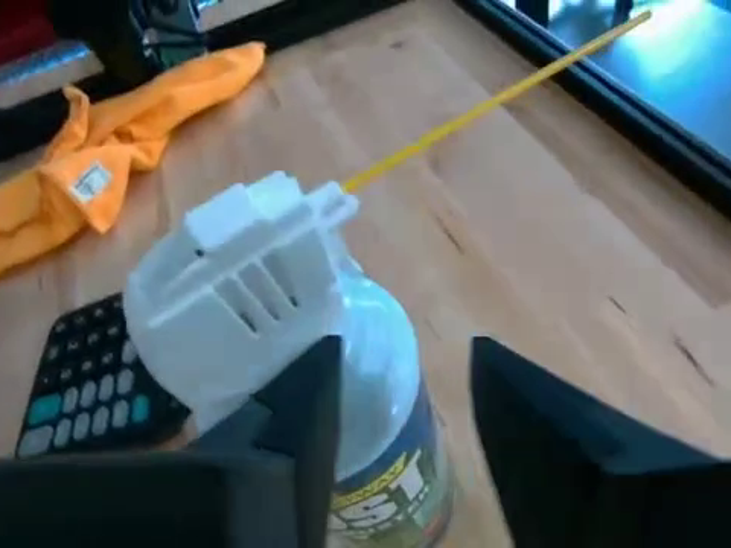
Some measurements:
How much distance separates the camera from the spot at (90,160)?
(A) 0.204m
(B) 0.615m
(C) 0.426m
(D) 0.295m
C
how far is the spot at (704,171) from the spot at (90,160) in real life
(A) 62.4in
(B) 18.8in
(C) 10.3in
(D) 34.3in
B
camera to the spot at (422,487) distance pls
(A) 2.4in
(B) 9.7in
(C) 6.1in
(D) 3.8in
C
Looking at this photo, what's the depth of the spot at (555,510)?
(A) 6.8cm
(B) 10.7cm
A
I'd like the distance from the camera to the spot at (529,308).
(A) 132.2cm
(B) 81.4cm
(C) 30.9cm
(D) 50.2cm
C
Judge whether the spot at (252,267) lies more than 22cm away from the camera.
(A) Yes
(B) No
B
